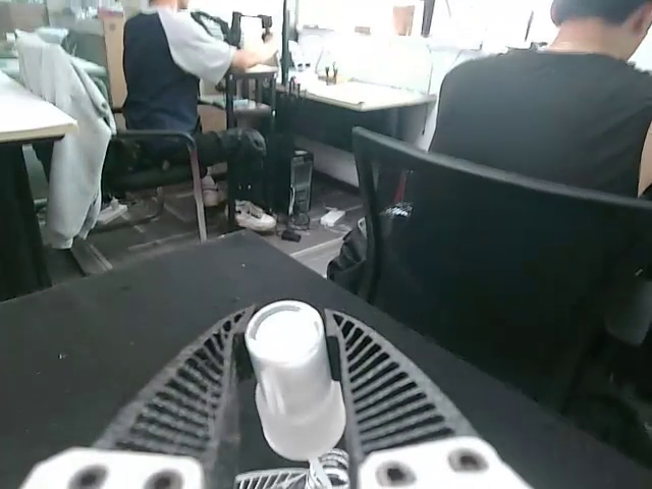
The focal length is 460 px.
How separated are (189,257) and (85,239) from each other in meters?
1.676

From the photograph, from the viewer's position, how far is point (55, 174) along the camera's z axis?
1.532 meters

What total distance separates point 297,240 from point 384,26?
4.451 feet

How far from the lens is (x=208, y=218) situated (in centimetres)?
237.1

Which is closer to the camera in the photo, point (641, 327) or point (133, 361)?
point (133, 361)

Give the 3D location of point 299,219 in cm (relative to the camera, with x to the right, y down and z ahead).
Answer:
(-11.4, -11.0, 255.1)

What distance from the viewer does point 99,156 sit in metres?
1.581

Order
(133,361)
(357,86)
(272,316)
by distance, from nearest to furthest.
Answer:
(272,316) → (133,361) → (357,86)

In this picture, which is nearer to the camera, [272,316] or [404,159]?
[272,316]

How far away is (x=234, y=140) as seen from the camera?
2.018 m

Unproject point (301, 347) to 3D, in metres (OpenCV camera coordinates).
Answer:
(-0.005, 0.028, 0.119)

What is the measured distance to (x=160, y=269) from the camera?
65.2 centimetres

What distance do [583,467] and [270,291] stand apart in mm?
392

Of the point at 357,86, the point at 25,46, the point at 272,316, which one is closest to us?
the point at 272,316

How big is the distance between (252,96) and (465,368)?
205.2cm

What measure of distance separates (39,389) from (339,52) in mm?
2843

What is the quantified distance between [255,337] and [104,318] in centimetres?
49.6

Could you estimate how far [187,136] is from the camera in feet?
5.899

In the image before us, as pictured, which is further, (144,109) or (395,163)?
(144,109)

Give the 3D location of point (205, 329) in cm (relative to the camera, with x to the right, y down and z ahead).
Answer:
(-13.5, 10.6, 54.5)

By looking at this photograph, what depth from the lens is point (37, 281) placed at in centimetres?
144.0

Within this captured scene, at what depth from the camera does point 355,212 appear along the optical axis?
2.700 metres

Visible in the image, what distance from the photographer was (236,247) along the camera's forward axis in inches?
28.52
